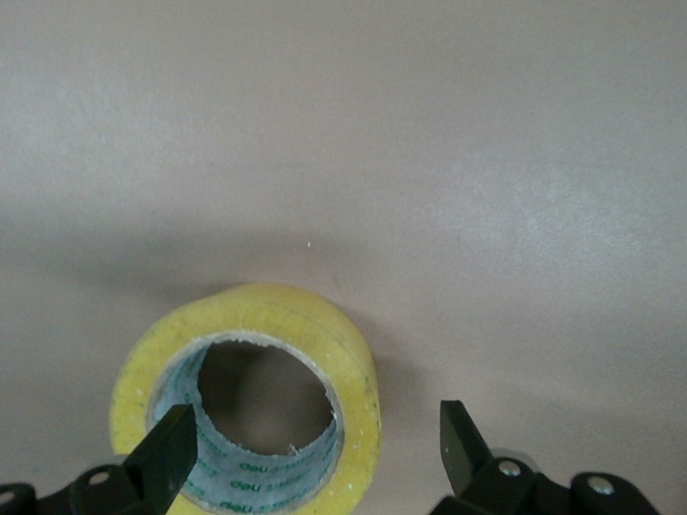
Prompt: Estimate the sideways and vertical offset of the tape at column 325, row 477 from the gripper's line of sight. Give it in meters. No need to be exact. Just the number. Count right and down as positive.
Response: 0.00, 0.03

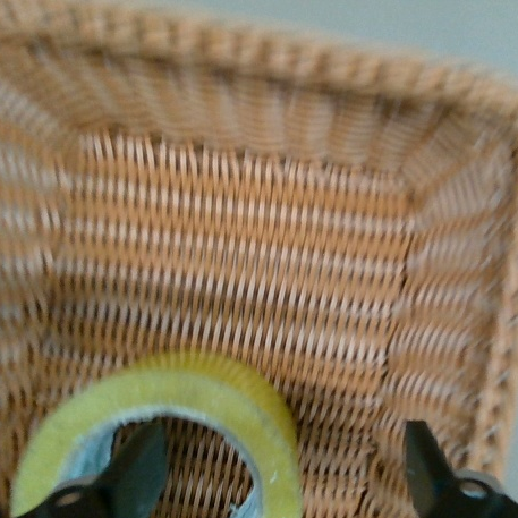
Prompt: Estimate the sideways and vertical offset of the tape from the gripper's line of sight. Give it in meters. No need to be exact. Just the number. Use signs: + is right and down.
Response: -0.03, -0.01

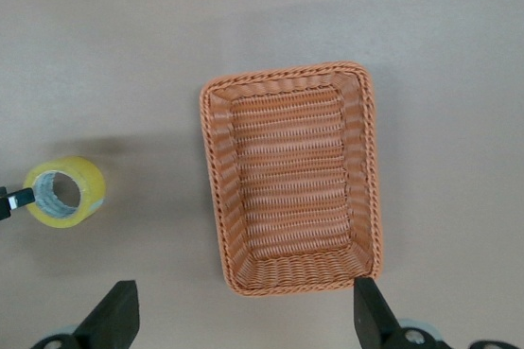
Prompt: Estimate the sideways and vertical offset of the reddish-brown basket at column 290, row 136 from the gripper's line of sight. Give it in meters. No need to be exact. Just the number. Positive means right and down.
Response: 0.05, -0.03

